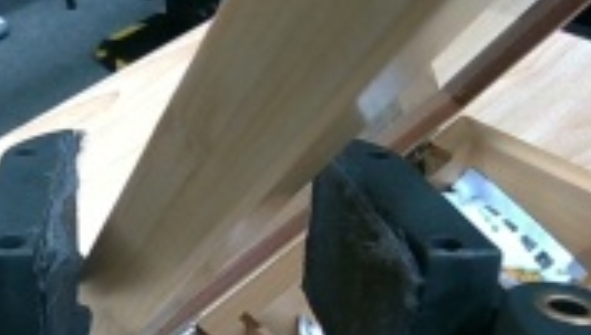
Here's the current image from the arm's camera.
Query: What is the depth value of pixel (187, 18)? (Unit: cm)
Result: 163.1 cm, roughly.
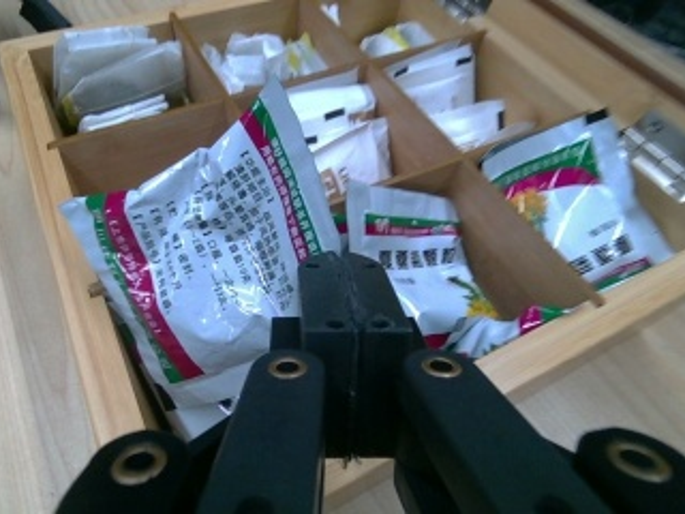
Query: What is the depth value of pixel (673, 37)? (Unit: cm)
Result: 171.2 cm, roughly.
